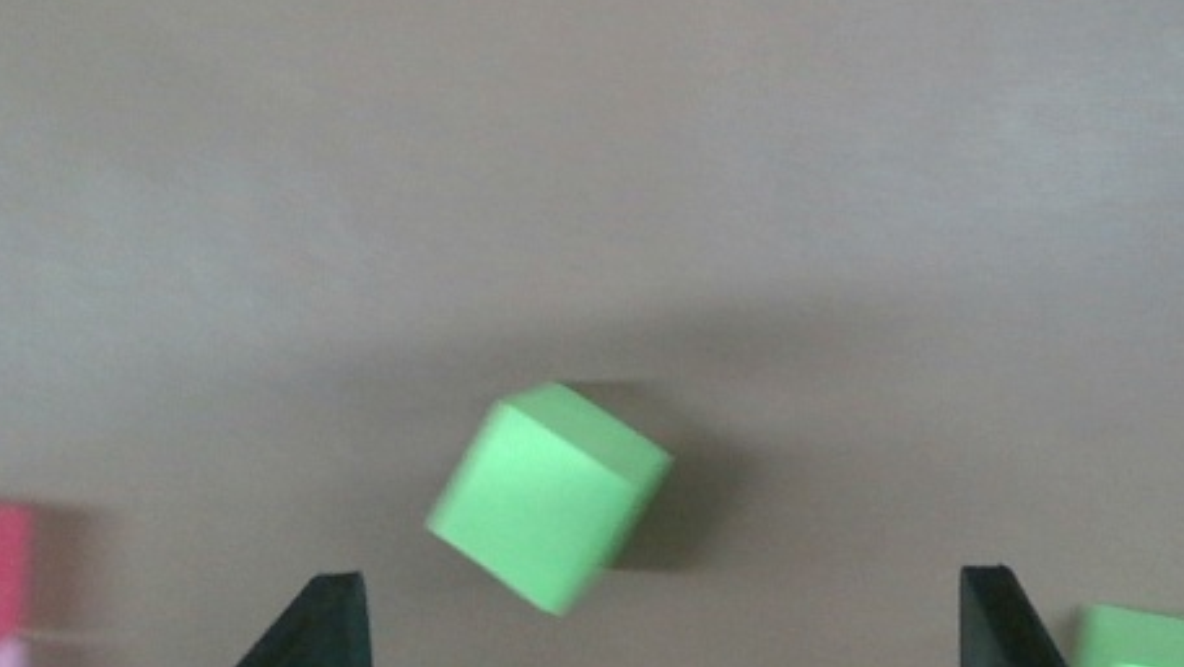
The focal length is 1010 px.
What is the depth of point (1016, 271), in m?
0.415
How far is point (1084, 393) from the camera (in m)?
0.410
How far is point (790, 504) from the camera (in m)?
0.427
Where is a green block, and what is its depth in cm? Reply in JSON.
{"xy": [556, 478], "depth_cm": 37.8}
